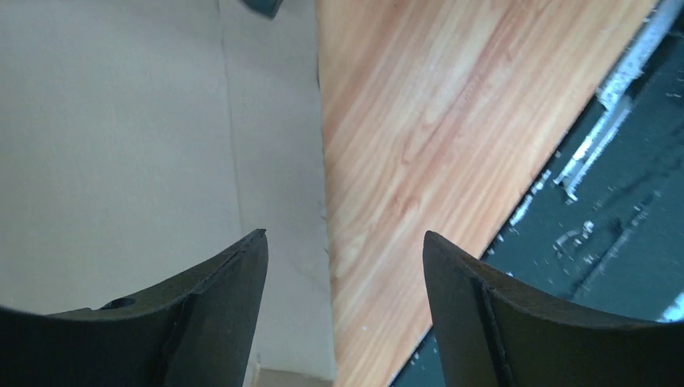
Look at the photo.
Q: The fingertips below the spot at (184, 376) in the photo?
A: No.
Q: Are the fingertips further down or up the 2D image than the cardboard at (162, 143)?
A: Down.
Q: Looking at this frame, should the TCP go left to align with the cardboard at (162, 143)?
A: Yes.
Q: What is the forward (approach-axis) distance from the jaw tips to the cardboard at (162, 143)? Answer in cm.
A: 8.7 centimetres.
